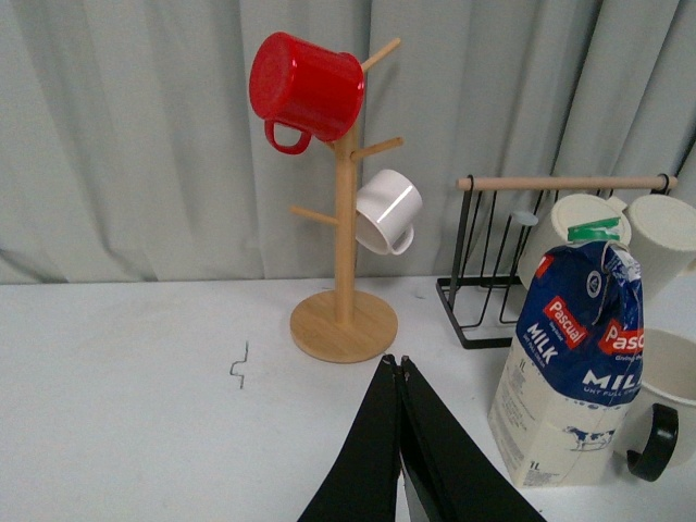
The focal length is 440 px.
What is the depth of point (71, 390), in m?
0.433
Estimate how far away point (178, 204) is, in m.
0.512
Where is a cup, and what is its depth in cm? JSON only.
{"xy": [666, 408], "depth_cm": 31.5}
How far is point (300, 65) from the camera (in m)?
0.319
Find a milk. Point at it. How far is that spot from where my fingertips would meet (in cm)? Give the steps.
Where the fingertips would meet: at (386, 359), depth ≈ 10.2 cm
Milk: at (571, 371), depth ≈ 28.2 cm
Forward = object depth - fingertip depth = 28.2 - 10.2 = 18.0 cm
Right of the fingertips ≈ 13.7 cm
Down from the fingertips ≈ 4.6 cm
Total distance = √(forward² + right² + down²) = √(18.0² + 13.7² + 4.6²) = 23.1 cm
